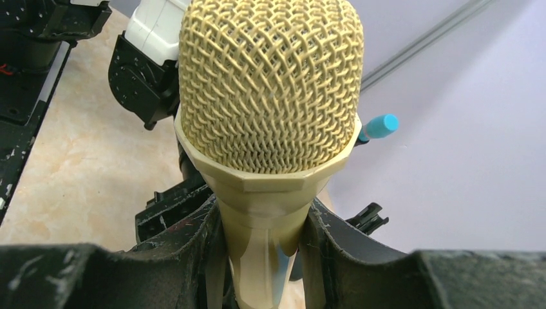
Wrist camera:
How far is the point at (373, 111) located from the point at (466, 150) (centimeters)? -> roughly 28.9 centimeters
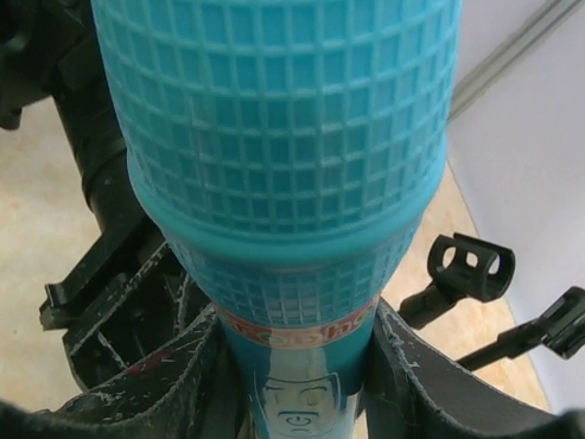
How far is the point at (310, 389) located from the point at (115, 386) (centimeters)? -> roughly 4.6 centimeters
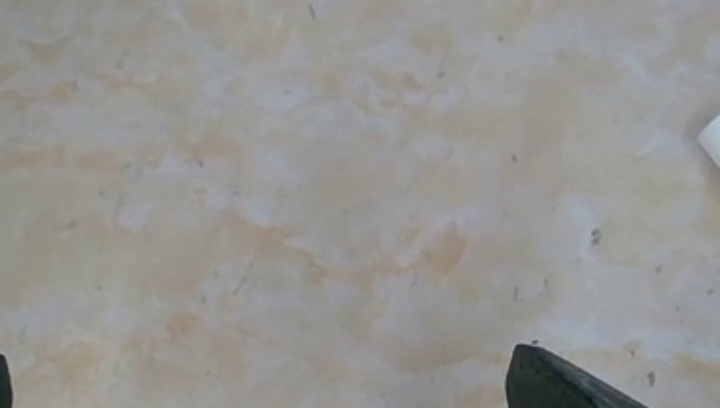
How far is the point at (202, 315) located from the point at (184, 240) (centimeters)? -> roughly 3.4 centimeters
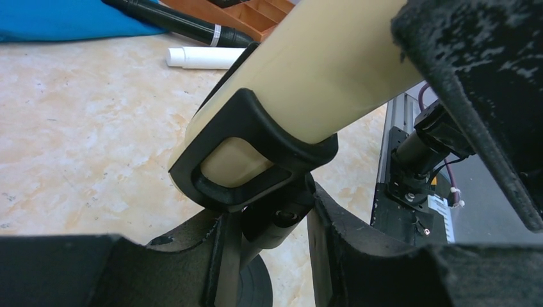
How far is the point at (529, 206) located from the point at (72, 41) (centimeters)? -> roughly 47.2 centimeters
